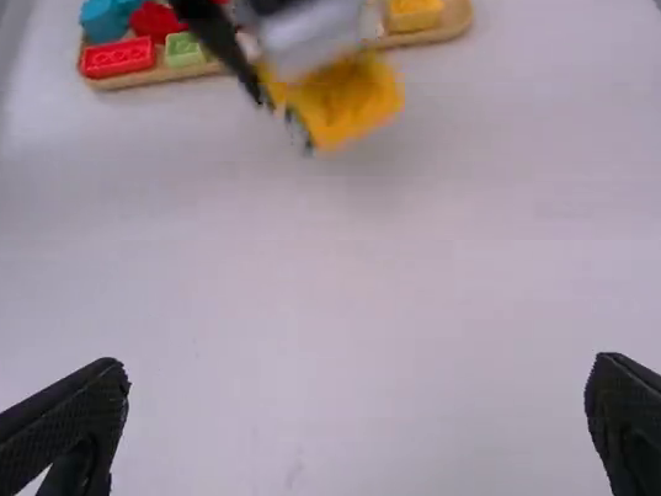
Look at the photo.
forward distance from the jaw tips along the approach axis to the green block at column 185, row 48	15.2 inches.
lateral correction for the yellow block at column 415, row 11	Right.
left-right and up-down from the gripper's centerline to the green block at column 185, row 48	6.3 inches left; 0.4 inches up.
remaining end effector advance to the yellow block at column 415, row 11	15.9 inches.
